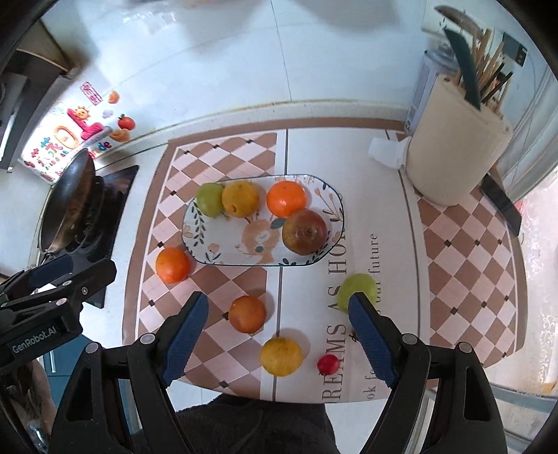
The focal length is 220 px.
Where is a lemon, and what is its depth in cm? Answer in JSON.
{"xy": [281, 357], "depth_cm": 24.9}
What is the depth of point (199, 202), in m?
0.348
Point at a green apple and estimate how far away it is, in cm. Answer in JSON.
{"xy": [357, 283], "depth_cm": 27.0}
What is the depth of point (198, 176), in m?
0.437
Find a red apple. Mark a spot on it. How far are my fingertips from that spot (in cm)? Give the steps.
Where the fingertips would meet: pixel (279, 296), depth ~ 12.9 cm
Red apple: pixel (305, 229), depth ~ 28.3 cm
Forward = object depth - fingertip depth = 28.3 - 12.9 = 15.4 cm
Right of the fingertips ~ 3.6 cm
Down from the fingertips ~ -4.7 cm
Straight-line distance = sqrt(forward**2 + right**2 + down**2) = sqrt(15.4**2 + 3.6**2 + (-4.7)**2) = 16.5 cm
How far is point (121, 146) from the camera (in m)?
0.505
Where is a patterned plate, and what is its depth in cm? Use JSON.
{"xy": [223, 240], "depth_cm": 36.4}
